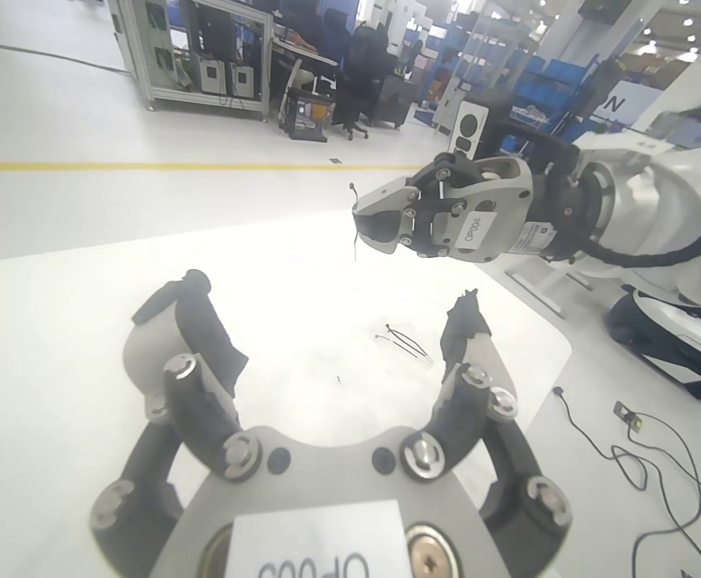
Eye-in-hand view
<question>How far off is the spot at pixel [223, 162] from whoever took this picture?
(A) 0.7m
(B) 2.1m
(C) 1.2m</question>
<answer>(B) 2.1m</answer>
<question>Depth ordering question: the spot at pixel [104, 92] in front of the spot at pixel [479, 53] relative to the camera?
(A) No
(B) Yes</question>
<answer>(B) Yes</answer>
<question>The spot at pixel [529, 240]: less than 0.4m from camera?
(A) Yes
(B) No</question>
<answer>(A) Yes</answer>
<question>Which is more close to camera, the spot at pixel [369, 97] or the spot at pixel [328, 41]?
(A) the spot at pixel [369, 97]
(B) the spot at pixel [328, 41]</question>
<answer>(B) the spot at pixel [328, 41]</answer>
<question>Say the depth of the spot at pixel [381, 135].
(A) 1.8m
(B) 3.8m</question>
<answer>(B) 3.8m</answer>
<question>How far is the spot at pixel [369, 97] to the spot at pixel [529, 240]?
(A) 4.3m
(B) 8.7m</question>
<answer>(A) 4.3m</answer>
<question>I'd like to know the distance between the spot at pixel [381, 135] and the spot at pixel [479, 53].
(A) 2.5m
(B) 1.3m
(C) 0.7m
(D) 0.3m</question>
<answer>(A) 2.5m</answer>
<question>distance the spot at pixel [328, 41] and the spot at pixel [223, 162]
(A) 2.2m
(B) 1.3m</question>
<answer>(A) 2.2m</answer>
